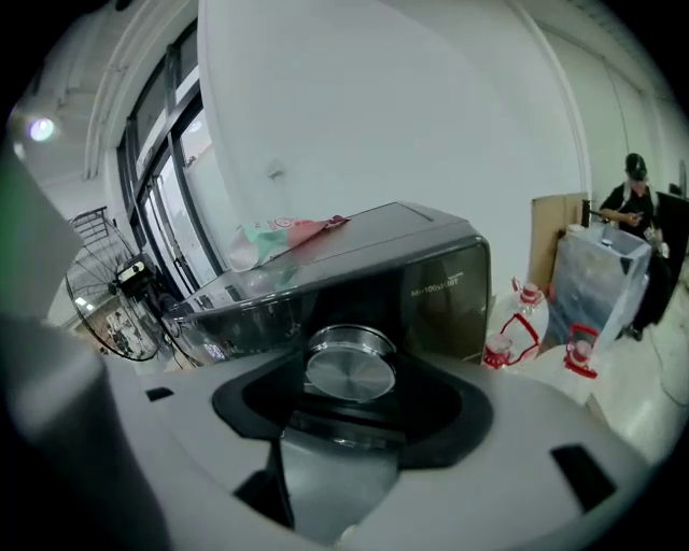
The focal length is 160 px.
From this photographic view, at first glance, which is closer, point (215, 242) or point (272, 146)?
point (272, 146)

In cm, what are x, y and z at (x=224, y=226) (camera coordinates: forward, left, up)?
(129.2, 117.1, 44.0)

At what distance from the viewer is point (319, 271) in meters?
0.122

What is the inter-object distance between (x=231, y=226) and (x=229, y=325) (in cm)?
155.8

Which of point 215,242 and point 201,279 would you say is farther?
point 201,279

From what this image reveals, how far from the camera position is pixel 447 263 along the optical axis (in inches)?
3.23

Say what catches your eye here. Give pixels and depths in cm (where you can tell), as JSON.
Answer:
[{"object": "person", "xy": [635, 215]}, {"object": "round silver dial", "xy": [350, 371], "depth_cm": 9.6}]

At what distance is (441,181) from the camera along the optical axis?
64.0 cm

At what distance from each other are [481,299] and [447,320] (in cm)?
2.6

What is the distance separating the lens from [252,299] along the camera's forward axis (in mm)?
126

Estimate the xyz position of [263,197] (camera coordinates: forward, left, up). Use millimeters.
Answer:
(831, 491, 438)

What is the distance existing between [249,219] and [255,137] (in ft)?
1.602

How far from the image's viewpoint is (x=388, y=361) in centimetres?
9.3

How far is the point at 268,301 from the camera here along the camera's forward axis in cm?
12.2

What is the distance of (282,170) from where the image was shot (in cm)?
74.5

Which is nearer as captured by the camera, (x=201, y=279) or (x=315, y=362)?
(x=315, y=362)

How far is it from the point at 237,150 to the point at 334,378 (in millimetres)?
1207

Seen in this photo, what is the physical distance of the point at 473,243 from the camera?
7.7 cm
